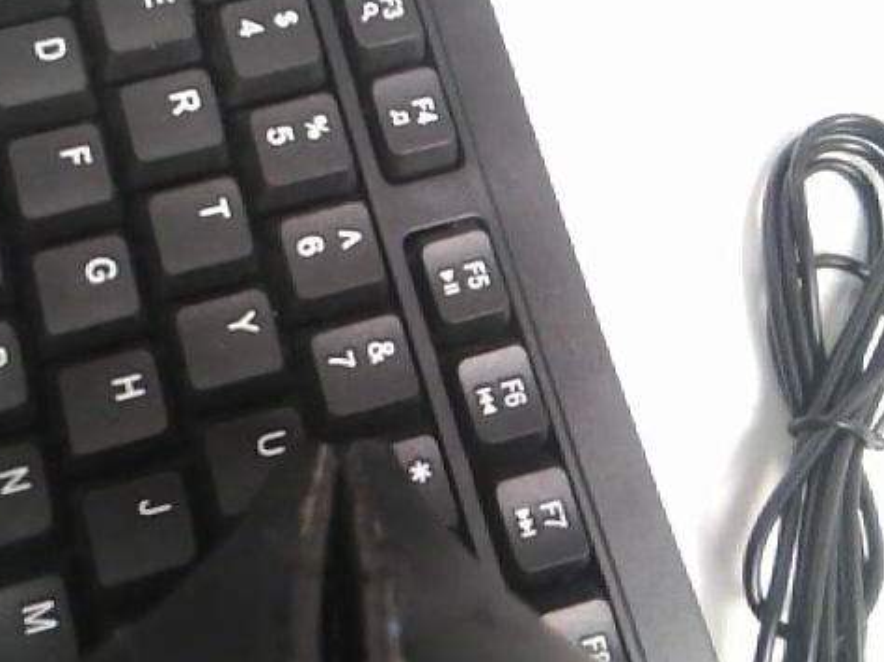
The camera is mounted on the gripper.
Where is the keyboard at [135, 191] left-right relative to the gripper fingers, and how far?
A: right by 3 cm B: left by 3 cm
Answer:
B
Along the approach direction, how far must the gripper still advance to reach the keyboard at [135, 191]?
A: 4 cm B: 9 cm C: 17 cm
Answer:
A
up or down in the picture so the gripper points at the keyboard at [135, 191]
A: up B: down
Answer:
A
